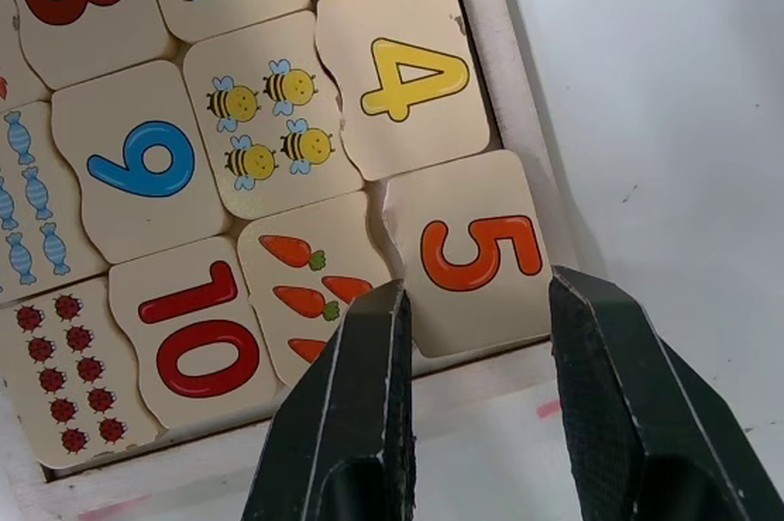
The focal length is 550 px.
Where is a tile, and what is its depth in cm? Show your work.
Pixel: (471, 247)
Edges: (447, 164), (492, 345)
Size in pixels = sqrt((492 - 447)^2 + (345 - 164)^2) = 187 px
Actual size ≈ 3.7 cm
Distance from the camera = focal length * actual size / size in pixels = 550 * 3.7 / 187 = 10.9 cm
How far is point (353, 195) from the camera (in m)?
0.108
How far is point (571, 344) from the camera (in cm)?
8.6
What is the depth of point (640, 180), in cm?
11.1
